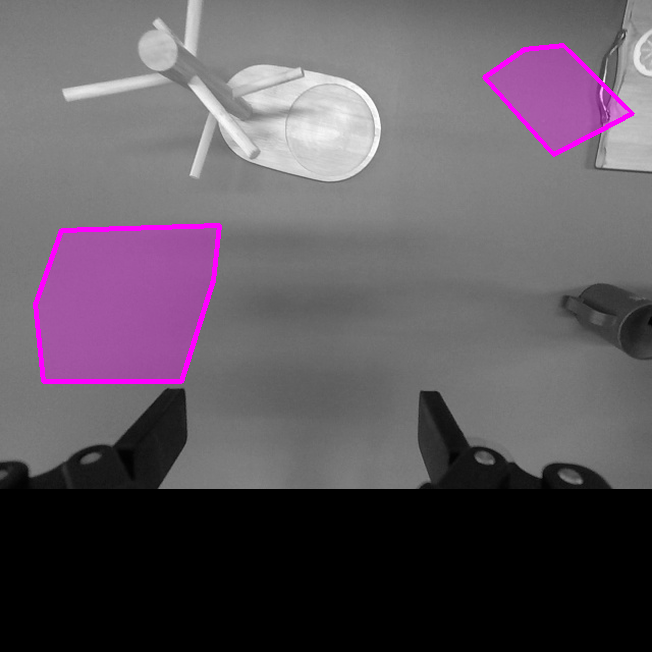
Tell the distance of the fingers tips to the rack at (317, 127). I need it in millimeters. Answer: 425
